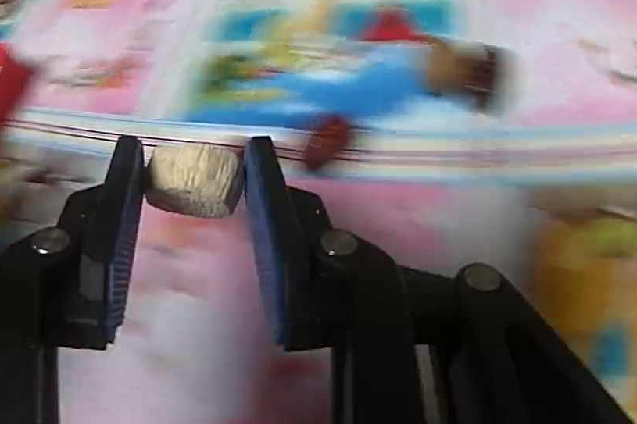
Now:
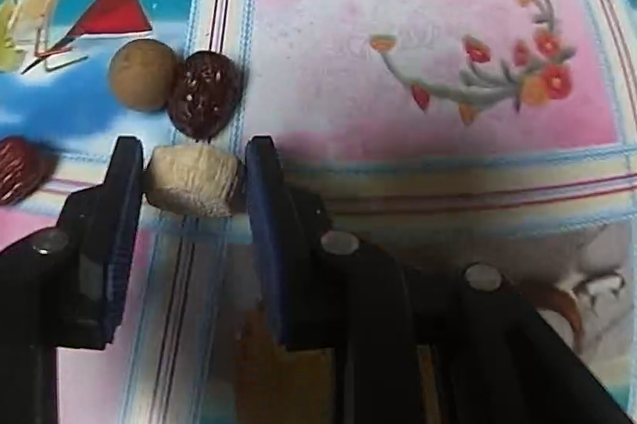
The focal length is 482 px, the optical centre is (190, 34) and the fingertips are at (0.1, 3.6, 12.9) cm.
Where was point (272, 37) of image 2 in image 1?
[518, 44]
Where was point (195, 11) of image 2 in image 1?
[459, 27]
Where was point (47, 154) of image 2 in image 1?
[347, 133]
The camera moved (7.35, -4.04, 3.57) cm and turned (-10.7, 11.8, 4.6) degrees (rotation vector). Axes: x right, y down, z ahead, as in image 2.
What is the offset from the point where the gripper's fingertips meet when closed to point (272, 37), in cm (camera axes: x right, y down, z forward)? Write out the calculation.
In image 1: (518, 44)
Lens distortion: too large to triangulate
Depth by eye ≈ 15.8 cm
Right of the camera = (x - centre x) * depth / focal length = (272 - 190) * 15.8 / 482 = 2.7 cm
Down from the camera = (y - centre y) * depth / focal length = (37 - 34) * 15.8 / 482 = 0.1 cm
Offset = (right, down, depth) - fingertips = (2.7, 0.1, 15.8) - (0.1, 3.6, 12.9) = (2.6, -3.5, 2.9) cm
If I closed now, would that point be between the fingertips? no
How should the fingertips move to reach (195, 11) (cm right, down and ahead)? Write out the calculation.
In image 1: (459, 27)
Lens distortion: too large to triangulate
Depth by eye ≈ 17.2 cm
Right of the camera = (x - centre x) * depth / focal length = (195 - 190) * 17.2 / 482 = 0.2 cm
Down from the camera = (y - centre y) * depth / focal length = (11 - 34) * 17.2 / 482 = -0.8 cm
Offset = (right, down, depth) - fingertips = (0.2, -0.8, 17.2) - (0.1, 3.6, 12.9) = (0.1, -4.4, 4.3) cm
If I closed now, would that point be between the fingertips? no
